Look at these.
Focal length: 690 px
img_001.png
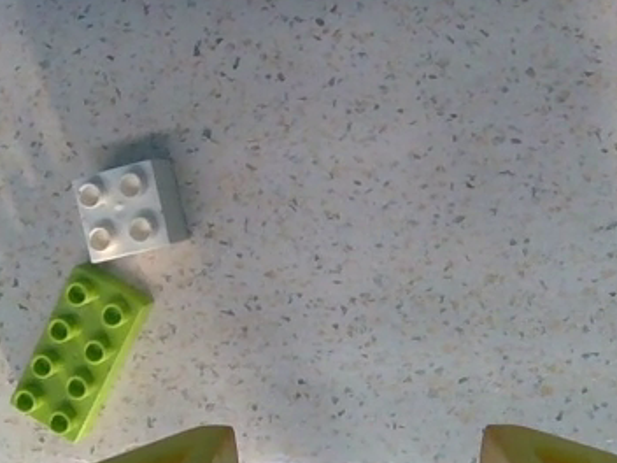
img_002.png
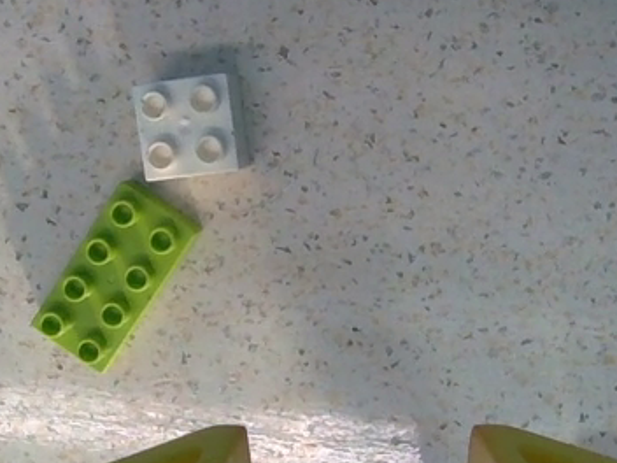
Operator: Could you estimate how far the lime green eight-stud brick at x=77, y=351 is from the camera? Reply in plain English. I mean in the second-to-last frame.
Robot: The camera sees the lime green eight-stud brick at x=77, y=351 at a depth of 10.6 inches.
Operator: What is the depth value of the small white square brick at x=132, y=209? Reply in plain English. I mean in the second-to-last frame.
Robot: The z-distance from the camera to the small white square brick at x=132, y=209 is 9.8 inches.
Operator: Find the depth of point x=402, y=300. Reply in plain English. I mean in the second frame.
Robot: The range from the camera to point x=402, y=300 is 9.6 inches.
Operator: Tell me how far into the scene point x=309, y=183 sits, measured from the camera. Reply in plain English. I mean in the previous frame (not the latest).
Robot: Relative to the camera, point x=309, y=183 sits at a depth of 10.0 inches.
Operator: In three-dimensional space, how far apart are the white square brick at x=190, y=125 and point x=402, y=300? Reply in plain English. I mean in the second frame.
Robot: Between the white square brick at x=190, y=125 and point x=402, y=300, the distance is 3.7 inches.
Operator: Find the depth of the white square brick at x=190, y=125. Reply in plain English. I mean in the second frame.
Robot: The scene depth at the white square brick at x=190, y=125 is 8.7 inches.
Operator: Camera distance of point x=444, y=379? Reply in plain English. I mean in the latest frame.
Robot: The camera is separated from point x=444, y=379 by 9.7 inches.
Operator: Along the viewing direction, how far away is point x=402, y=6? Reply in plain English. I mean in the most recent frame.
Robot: Along the camera's viewing axis, point x=402, y=6 is 8.9 inches out.
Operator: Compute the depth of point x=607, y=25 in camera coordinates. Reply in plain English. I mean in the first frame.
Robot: Relative to the camera, point x=607, y=25 sits at a depth of 9.0 inches.
